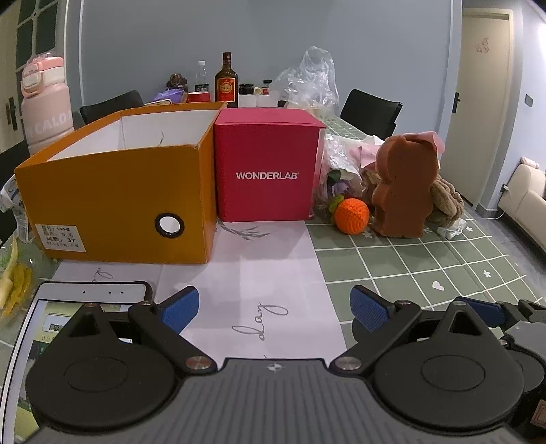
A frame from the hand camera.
which one closer to camera, the surface at (155, 338) or the surface at (467, 245)? the surface at (155, 338)
Say the depth of the surface at (380, 355). 62 millimeters
How far off is the surface at (458, 121) from whoever took this picture? 2005 millimeters
Tell me the distance between the camera and the surface at (268, 332). 177 millimeters
